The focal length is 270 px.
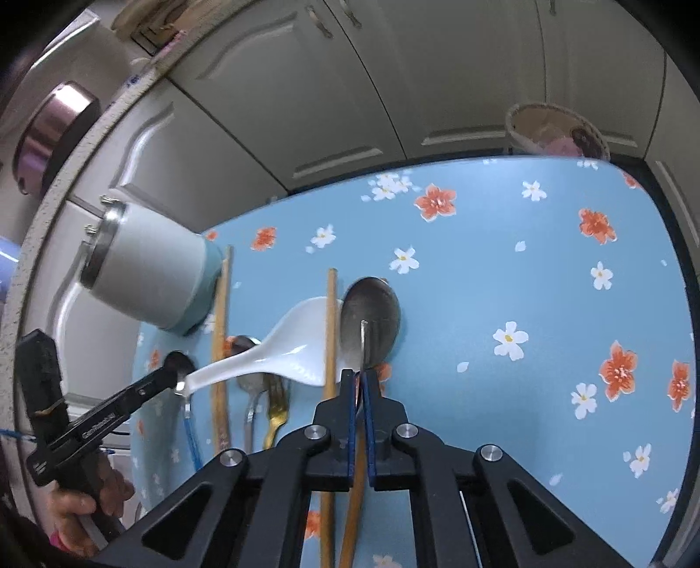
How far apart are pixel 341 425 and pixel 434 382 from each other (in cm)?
6.9

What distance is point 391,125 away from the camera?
2.075 ft

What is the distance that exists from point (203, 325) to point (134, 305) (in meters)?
0.073

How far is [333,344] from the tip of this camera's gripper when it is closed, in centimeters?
3.2

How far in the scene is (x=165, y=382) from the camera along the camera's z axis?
0.199 metres

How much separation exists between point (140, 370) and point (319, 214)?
312 mm

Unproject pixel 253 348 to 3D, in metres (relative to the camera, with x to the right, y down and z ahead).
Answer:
(-0.062, 0.025, 0.162)

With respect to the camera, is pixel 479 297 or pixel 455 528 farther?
pixel 479 297

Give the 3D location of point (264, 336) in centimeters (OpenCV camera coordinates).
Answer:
(-6.5, 1.9, 19.3)

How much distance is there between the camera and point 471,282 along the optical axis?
0.142 m

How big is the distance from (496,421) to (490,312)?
0.193ft

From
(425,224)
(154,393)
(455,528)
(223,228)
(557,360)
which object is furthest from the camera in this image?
(223,228)

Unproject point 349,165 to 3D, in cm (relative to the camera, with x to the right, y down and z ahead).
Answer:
(-0.8, -48.0, 80.6)

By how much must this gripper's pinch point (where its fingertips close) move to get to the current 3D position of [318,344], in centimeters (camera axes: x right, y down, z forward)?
(-2.2, -1.5, 3.4)

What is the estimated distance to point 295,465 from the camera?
0.206 ft

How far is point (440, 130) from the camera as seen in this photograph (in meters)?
0.624

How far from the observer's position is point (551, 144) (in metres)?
0.450

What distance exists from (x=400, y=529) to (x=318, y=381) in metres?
0.104

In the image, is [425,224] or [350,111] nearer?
[425,224]

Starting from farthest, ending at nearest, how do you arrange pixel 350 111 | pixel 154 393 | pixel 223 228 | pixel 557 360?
pixel 350 111, pixel 223 228, pixel 154 393, pixel 557 360

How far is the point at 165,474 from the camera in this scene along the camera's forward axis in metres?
0.205

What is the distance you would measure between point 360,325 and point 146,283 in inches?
6.98

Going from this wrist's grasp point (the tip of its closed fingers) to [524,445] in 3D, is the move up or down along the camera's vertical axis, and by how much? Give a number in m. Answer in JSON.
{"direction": "down", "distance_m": 0.033}

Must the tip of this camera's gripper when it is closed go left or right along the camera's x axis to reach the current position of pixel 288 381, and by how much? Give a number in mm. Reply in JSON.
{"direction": "left", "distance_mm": 44}

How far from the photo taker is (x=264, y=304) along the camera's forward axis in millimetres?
202

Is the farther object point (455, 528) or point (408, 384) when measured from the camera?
point (408, 384)

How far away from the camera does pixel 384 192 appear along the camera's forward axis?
7.36 inches
